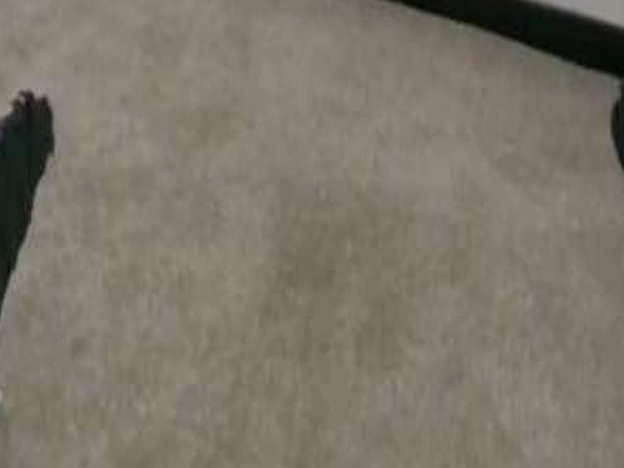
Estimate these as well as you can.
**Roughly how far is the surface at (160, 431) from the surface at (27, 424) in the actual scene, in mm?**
approximately 87mm

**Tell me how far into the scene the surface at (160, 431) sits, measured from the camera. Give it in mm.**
approximately 482mm

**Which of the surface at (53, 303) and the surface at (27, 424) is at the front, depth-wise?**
the surface at (27, 424)

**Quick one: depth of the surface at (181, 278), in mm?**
approximately 579mm

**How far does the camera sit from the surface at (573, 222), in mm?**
approximately 727mm

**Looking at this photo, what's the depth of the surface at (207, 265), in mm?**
approximately 595mm

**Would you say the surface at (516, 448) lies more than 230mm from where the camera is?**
yes

